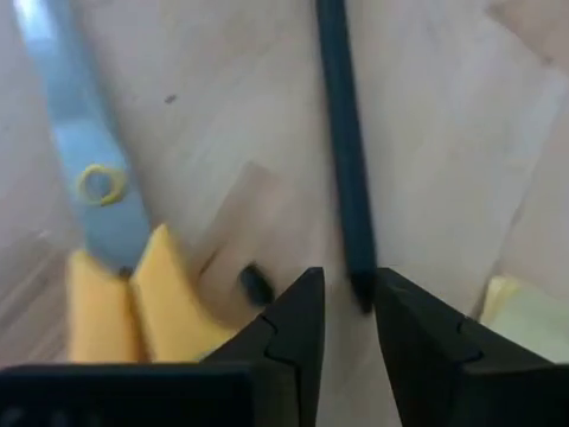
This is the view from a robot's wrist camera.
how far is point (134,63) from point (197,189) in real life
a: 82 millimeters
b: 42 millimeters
b
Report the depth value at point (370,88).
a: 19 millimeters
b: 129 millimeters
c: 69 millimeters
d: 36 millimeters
b
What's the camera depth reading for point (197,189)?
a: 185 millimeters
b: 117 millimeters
b
